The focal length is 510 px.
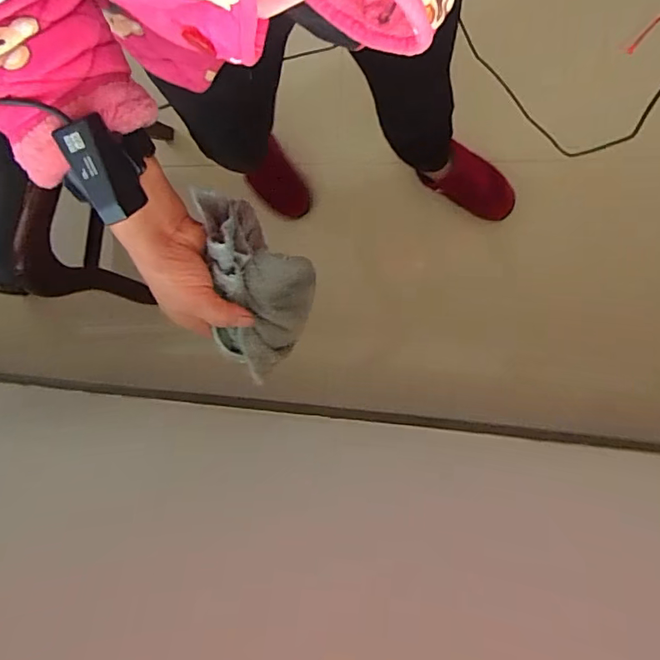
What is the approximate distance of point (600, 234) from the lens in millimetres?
1725

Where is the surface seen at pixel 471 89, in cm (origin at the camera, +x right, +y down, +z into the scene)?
(28.5, -49.7, 97.9)

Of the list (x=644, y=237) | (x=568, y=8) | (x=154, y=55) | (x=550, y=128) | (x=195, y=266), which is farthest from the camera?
(x=644, y=237)

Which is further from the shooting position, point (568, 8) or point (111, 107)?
point (568, 8)

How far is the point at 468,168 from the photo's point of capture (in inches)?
44.51

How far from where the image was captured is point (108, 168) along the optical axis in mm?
322

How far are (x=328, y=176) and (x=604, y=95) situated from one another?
3.565 ft

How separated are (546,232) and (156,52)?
1627 millimetres

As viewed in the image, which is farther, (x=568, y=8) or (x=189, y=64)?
(x=568, y=8)

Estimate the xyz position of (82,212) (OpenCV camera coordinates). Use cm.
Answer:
(-54.6, -26.9, 106.9)

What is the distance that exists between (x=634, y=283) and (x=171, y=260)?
1.69 meters

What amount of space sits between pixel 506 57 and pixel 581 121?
0.17 metres

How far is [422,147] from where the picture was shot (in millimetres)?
1116

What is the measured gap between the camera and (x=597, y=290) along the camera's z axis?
5.668ft

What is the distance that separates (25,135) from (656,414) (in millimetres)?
1769

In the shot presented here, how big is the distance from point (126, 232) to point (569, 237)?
5.650ft

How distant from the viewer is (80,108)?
12.67 inches

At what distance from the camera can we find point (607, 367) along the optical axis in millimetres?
1676

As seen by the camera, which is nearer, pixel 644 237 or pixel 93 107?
pixel 93 107

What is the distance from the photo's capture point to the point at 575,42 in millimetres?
730

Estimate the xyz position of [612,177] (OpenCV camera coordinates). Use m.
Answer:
(0.950, -0.535, 1.695)

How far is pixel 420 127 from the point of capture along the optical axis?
3.419 ft

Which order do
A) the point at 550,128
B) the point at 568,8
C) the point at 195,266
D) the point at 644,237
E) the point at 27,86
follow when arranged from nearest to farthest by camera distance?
the point at 27,86
the point at 195,266
the point at 568,8
the point at 550,128
the point at 644,237
